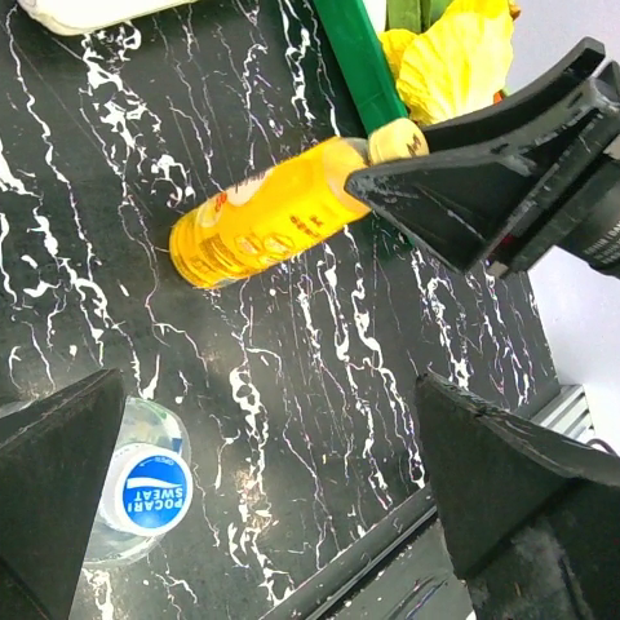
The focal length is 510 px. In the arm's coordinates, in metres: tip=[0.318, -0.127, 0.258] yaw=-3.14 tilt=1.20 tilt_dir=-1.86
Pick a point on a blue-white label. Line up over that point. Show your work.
Blue-white label: pixel (156, 481)
Where the gripper would land: (139, 396)
Offset right in the image ≈ -0.010 m, after correcting for the viewing angle (in raw pixels, the point is right of the landing spot)
Offset up in the image ≈ -0.032 m
Image right, in the arm's axes = (cos(yaw), sin(yaw)) = (cos(-3.14), sin(-3.14)) = (-1.000, -0.002)
Image up, in the arm's axes = (-sin(yaw), cos(yaw)) = (0.002, -1.000)
Move = offset right × image right + offset up × image up = -0.010 × (-1.000, -0.002) + (-0.032) × (0.002, -1.000) = (0.010, 0.032) m
Goal = tip + move = (0.318, -0.127) + (0.010, 0.032) = (0.328, -0.095) m
Length of the move = √(0.010² + 0.032²) = 0.034 m
Lined up before moving (within 0.02 m)? 0.034 ≥ 0.02, so no
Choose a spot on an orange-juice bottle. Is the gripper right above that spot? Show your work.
Orange-juice bottle: pixel (288, 207)
Where the gripper would land: (139, 396)
Offset right in the image ≈ 0.084 m
Offset up in the image ≈ 0.117 m
Image right, in the arm's axes = (cos(yaw), sin(yaw)) = (cos(-3.14), sin(-3.14)) = (-1.000, -0.002)
Image up, in the arm's axes = (-sin(yaw), cos(yaw)) = (0.002, -1.000)
Move = offset right × image right + offset up × image up = 0.084 × (-1.000, -0.002) + 0.117 × (0.002, -1.000) = (-0.084, -0.117) m
Goal = tip + move = (0.318, -0.127) + (-0.084, -0.117) = (0.234, -0.244) m
Length of the move = √((-0.084)² + (-0.117)²) = 0.144 m
Lined up (within 0.02 m)? 0.144 ≥ 0.02, so no
